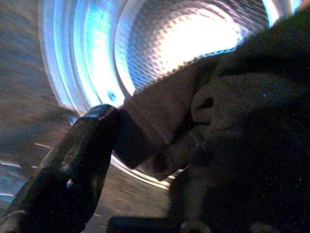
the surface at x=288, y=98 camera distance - 7.2 centimetres
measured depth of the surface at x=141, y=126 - 9.8 centimetres
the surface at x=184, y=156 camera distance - 9.6 centimetres
